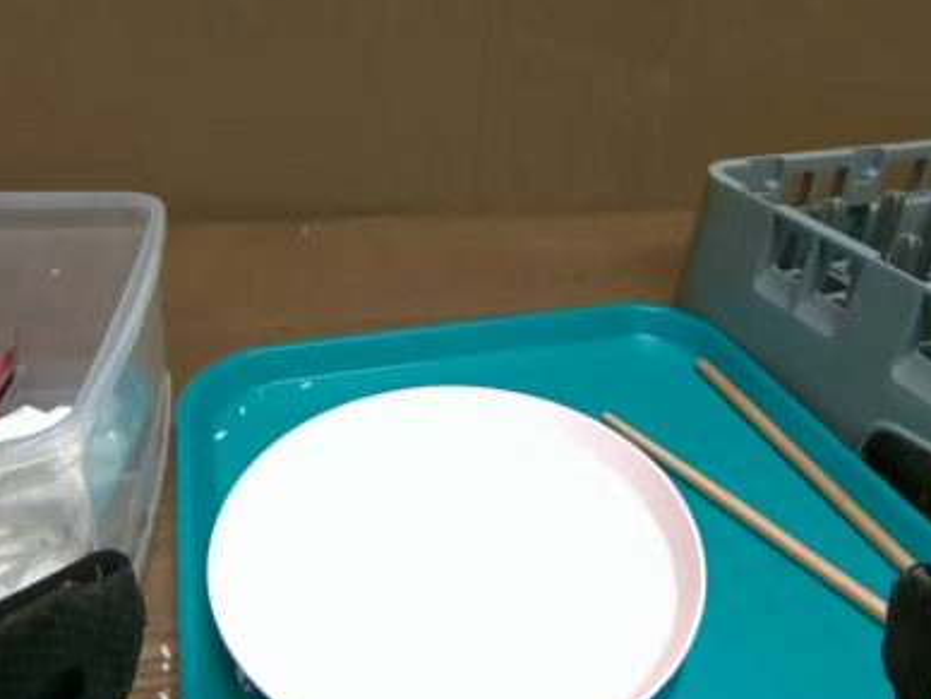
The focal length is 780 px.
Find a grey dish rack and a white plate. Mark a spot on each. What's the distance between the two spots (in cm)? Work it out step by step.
Grey dish rack: pixel (929, 234), depth: about 57.8 cm
White plate: pixel (459, 577), depth: about 30.5 cm
Difference in the image plane: about 36.8 cm
Depth difference = 57.8 - 30.5 = 27.3 cm
Straight-line distance = sqrt(difference in the image plane^2 + depth difference^2) = sqrt(36.8^2 + 27.3^2) = 45.8 cm
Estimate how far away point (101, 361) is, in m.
0.240
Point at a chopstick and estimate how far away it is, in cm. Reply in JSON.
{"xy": [711, 488], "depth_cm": 35.9}
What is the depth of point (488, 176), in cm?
62.4
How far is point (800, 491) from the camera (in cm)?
37.1
